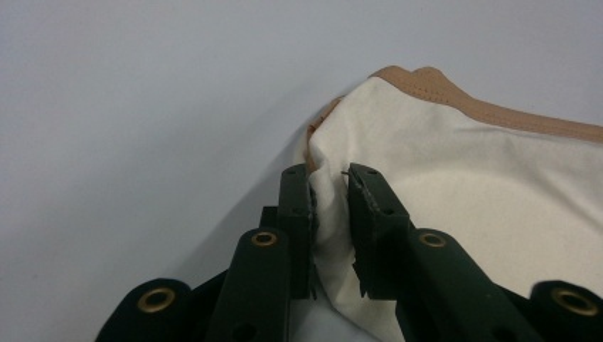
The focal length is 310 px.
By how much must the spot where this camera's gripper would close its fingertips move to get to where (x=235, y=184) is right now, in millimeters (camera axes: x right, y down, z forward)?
(-34, -2, 2)

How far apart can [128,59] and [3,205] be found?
0.08 metres

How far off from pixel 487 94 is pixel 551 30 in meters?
0.10

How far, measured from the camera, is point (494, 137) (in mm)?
112

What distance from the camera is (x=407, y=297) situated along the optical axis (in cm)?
6.7

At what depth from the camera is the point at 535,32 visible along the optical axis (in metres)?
0.20

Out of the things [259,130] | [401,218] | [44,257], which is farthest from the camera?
[259,130]

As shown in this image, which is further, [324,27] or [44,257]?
[324,27]

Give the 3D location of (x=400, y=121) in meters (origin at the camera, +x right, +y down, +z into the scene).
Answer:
(0.033, -0.017, 0.103)

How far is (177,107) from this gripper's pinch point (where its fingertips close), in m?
0.07

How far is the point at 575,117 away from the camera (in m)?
0.17

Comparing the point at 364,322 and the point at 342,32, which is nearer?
the point at 364,322

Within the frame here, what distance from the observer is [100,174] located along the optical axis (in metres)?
0.11

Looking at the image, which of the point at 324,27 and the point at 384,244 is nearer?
the point at 384,244

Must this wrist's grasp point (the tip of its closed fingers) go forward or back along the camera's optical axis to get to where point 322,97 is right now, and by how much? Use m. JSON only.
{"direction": "forward", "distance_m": 0.032}

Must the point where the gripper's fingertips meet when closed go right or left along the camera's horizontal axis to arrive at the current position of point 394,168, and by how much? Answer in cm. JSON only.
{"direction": "right", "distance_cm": 2.0}

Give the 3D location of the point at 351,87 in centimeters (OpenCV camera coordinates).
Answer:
(2.5, -4.1, 15.2)

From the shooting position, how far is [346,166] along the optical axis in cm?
9.7

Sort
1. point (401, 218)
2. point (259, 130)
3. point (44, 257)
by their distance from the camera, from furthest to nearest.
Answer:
point (259, 130) > point (44, 257) > point (401, 218)

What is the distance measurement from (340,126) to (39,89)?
0.12 metres

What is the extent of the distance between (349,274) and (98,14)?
167 mm

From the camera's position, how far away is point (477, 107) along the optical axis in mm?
126

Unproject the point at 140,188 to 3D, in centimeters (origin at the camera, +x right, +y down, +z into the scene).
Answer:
(-5.8, 0.6, 11.0)

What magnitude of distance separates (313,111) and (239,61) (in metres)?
0.04

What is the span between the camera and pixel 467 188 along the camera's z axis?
102mm

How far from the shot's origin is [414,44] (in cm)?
17.7

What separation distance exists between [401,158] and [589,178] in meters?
0.07
